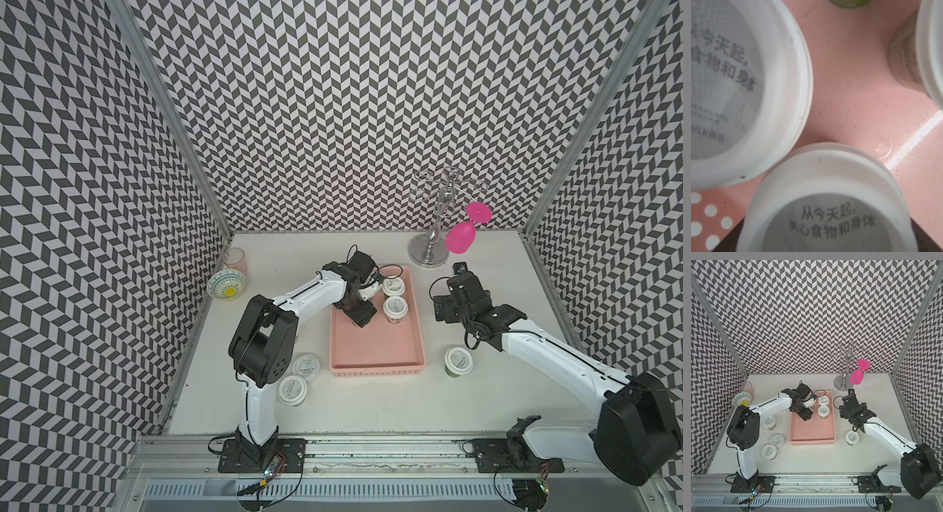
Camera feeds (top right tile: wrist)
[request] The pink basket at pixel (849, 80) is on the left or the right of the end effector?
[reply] Right.
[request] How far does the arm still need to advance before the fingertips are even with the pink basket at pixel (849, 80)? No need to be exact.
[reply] 6 cm.
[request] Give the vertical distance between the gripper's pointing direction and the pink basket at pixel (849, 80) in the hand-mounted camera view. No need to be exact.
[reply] Up by 5 cm.
